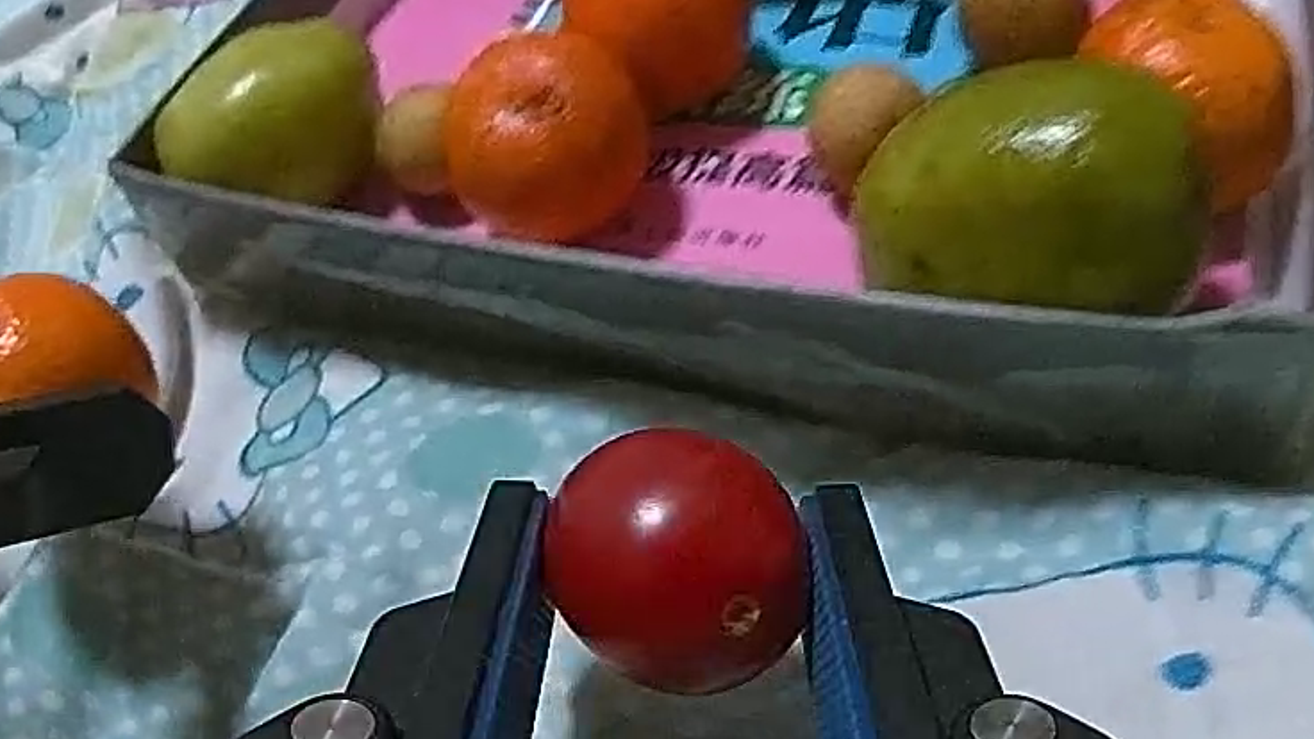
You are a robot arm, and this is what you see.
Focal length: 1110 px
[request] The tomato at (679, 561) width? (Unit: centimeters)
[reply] That'd be about 2.7 cm.
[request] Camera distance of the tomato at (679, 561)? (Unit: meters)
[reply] About 0.104 m.
